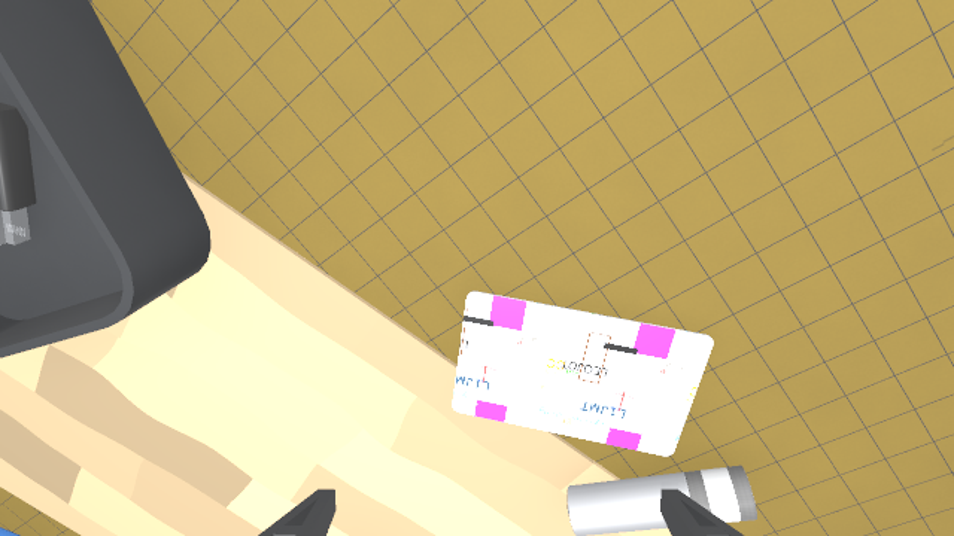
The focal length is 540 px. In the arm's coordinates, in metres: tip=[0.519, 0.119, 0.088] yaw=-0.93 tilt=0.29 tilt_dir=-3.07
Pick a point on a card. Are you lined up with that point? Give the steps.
Card: at (577, 372)
Where the gripper would land: (518, 374)
Offset right in the picture ≈ 0.021 m
Offset up in the picture ≈ 0.003 m
Picture right, in the arm's axes = (cos(yaw), sin(yaw)) = (cos(-0.93), sin(-0.93)) = (0.598, -0.802)
Picture up, in the arm's axes = (-sin(yaw), cos(yaw)) = (0.802, 0.598)
Move = offset right × picture right + offset up × picture up = 0.021 × (0.598, -0.802) + 0.003 × (0.802, 0.598) = (0.015, -0.015) m
Goal = tip + move = (0.519, 0.119) + (0.015, -0.015) = (0.534, 0.104) m
Distance to move = √(0.015² + (-0.015)²) = 0.021 m
Lined up (within 0.02 m)? 0.021 ≥ 0.02, so no
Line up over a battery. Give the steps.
Battery: at (643, 501)
Where the gripper would land: (518, 374)
Offset right in the picture ≈ 0.048 m
Offset up in the picture ≈ -0.041 m
Picture right, in the arm's axes = (cos(yaw), sin(yaw)) = (cos(-0.93), sin(-0.93)) = (0.598, -0.802)
Picture up, in the arm's axes = (-sin(yaw), cos(yaw)) = (0.802, 0.598)
Move = offset right × picture right + offset up × picture up = 0.048 × (0.598, -0.802) + (-0.041) × (0.802, 0.598) = (-0.004, -0.063) m
Goal = tip + move = (0.519, 0.119) + (-0.004, -0.063) = (0.515, 0.056) m
Distance to move = √((-0.004)² + (-0.063)²) = 0.063 m
Lined up to begin with (within 0.02 m)? 0.063 ≥ 0.02, so no
